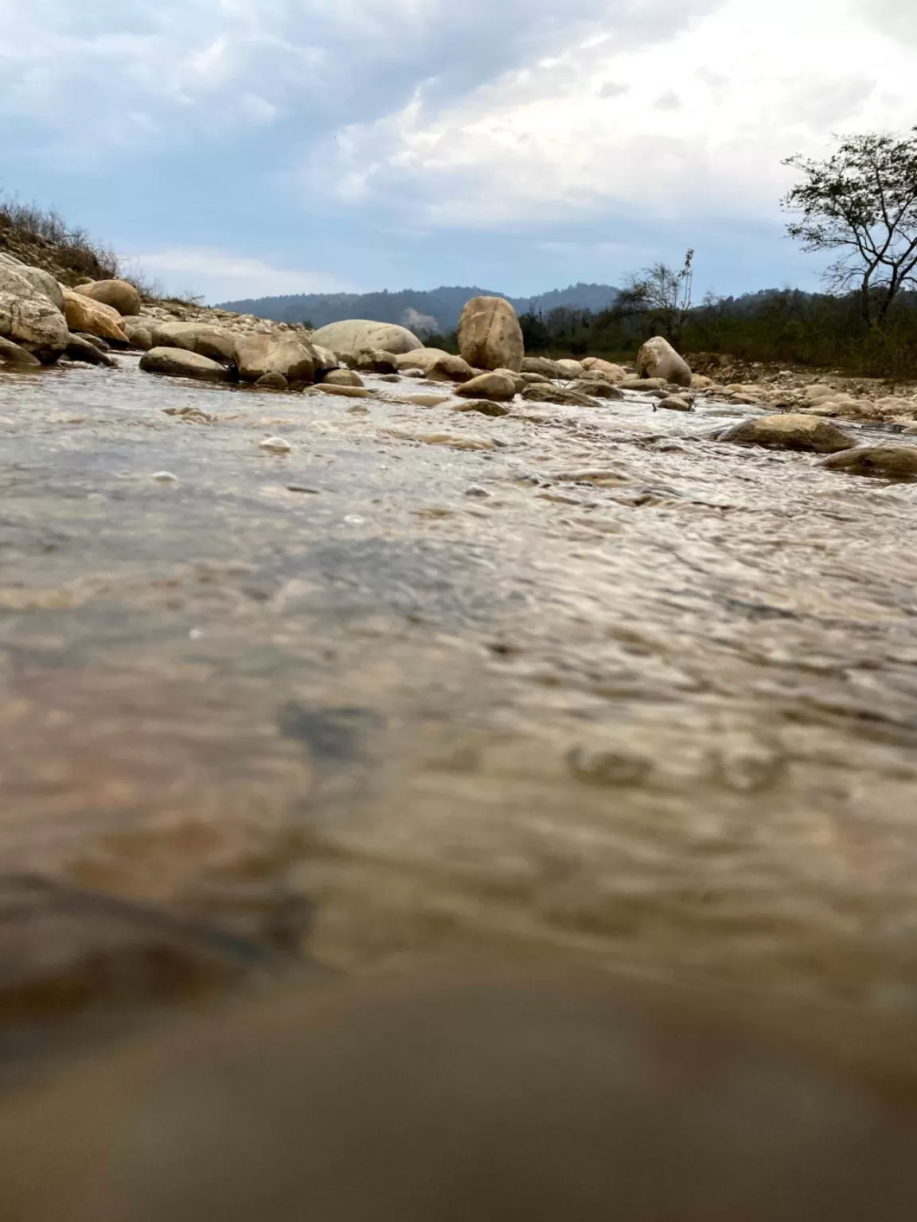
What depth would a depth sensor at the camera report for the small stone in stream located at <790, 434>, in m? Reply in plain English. The small stone in stream located at <790, 434> lies at roughly 2.94 metres from the camera.
